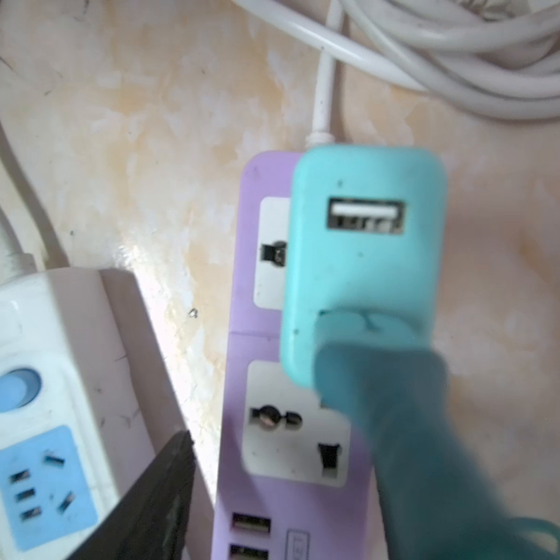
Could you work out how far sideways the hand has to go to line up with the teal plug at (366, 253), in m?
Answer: right by 0.015
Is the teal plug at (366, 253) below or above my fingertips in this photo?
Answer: Above
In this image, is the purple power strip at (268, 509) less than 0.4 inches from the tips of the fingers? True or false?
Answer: False
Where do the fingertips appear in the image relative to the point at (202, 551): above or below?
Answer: Above
